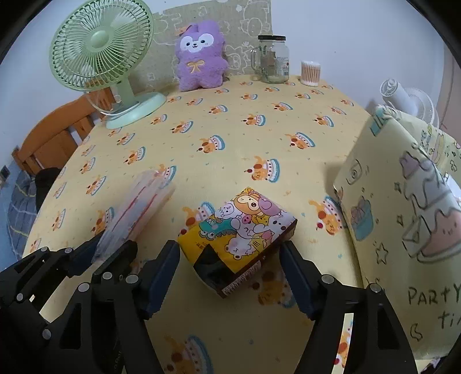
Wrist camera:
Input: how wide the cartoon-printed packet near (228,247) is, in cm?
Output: 4.9 cm
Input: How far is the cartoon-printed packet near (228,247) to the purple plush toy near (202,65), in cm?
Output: 44.3 cm
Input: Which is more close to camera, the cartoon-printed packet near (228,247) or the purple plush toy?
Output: The cartoon-printed packet
